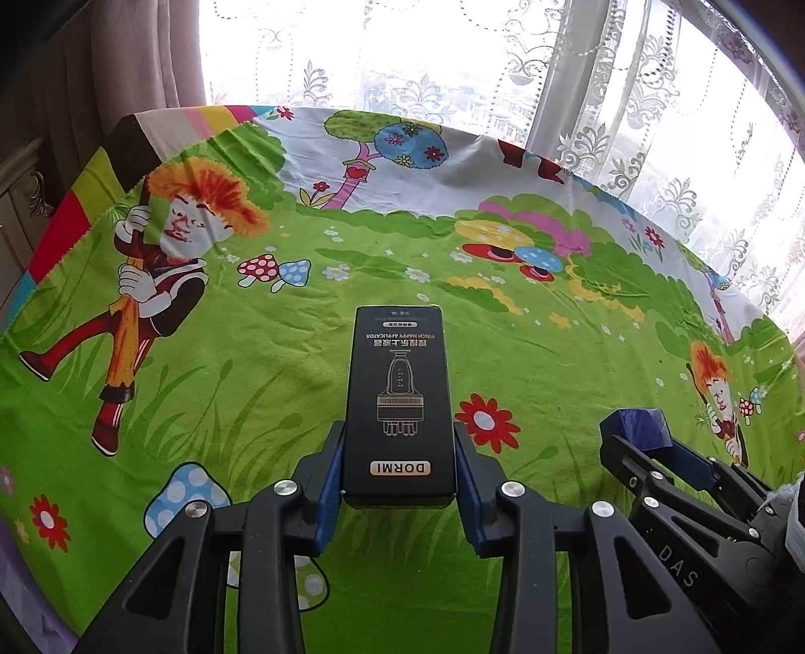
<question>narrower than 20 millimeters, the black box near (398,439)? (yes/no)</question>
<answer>No.</answer>
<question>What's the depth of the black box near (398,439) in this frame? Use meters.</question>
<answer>Its depth is about 0.102 meters.</answer>
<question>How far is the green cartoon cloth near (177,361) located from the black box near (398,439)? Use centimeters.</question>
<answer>I get 15.6 centimeters.</answer>
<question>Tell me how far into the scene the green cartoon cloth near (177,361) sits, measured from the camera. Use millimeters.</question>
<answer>About 163 millimeters from the camera.</answer>
